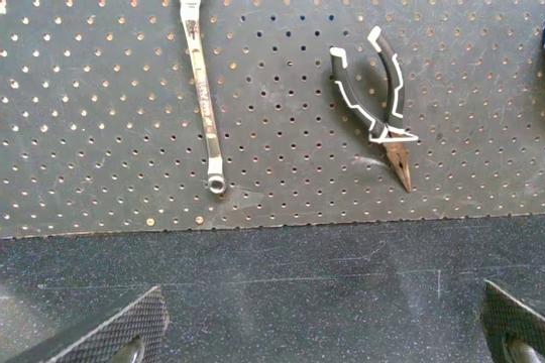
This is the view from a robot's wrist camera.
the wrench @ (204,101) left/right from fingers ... left: 11.6 cm
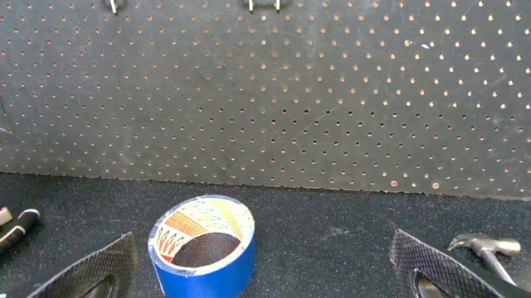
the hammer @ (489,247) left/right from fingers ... right: 21.1 cm
